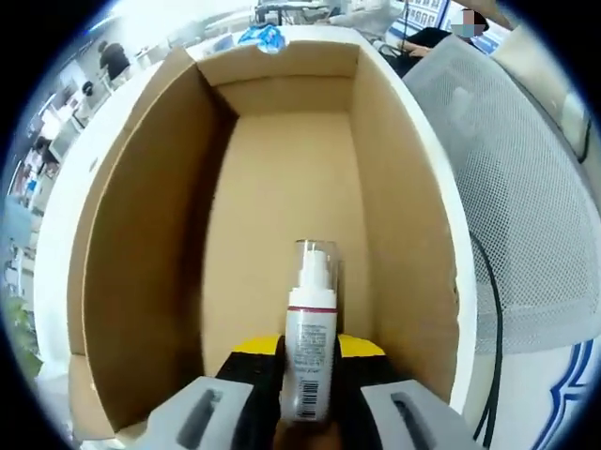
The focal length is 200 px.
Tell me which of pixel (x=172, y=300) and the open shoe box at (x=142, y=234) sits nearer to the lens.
the open shoe box at (x=142, y=234)
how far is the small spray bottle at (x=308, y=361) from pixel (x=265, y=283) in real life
~6.2cm
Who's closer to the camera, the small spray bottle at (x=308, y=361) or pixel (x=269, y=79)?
the small spray bottle at (x=308, y=361)
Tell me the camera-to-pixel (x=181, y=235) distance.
~13.0cm
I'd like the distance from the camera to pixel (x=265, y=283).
~13.2cm
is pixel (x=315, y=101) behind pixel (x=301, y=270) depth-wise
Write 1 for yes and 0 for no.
1
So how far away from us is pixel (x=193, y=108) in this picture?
~12.1cm
